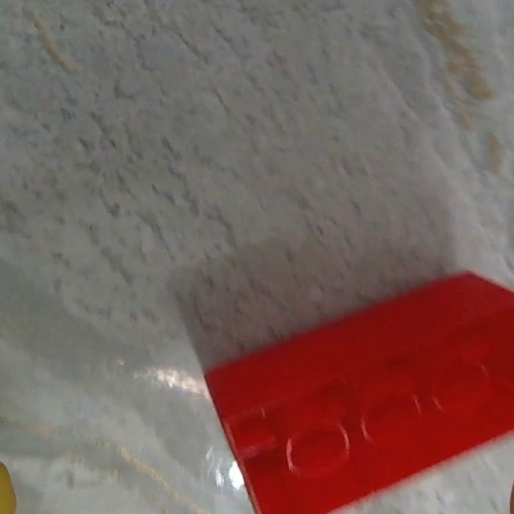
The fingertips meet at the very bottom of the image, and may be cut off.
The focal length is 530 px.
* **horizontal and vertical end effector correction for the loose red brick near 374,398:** Right 2.2 centimeters, then up 0.8 centimeters.
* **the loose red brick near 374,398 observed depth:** 10.3 centimeters.
